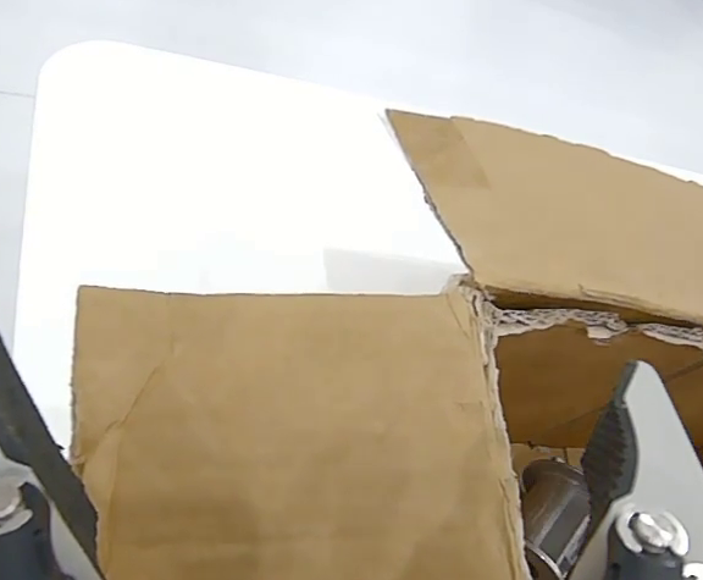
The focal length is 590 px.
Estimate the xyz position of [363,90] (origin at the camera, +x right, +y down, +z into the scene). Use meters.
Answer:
(0.030, -0.513, 1.562)

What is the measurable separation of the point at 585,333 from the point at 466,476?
9.8 cm

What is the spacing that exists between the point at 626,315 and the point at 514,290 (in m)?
0.058

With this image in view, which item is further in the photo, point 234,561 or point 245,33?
point 245,33

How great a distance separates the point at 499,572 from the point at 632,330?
0.407ft

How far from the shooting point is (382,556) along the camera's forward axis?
0.137m

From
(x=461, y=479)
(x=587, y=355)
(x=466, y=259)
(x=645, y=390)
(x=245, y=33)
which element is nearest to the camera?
(x=645, y=390)

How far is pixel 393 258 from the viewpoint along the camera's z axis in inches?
15.92

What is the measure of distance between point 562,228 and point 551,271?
0.034 meters

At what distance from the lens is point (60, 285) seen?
298mm

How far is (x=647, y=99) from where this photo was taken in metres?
2.149

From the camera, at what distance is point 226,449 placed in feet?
0.490

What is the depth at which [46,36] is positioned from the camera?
1.254 metres

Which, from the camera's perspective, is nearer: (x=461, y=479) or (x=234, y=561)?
(x=234, y=561)

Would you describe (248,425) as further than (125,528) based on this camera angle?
Yes

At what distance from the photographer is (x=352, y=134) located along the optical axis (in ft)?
1.460

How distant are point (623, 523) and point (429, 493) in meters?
0.070

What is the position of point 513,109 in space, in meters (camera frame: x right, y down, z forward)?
(0.479, -0.533, 1.791)

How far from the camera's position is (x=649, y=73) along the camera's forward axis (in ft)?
7.385

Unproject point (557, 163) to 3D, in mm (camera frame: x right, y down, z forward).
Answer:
(96, -59, 281)

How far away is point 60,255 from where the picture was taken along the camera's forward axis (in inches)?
12.05

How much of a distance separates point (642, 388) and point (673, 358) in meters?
0.170

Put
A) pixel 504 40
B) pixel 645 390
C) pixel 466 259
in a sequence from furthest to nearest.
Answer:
pixel 504 40 → pixel 466 259 → pixel 645 390
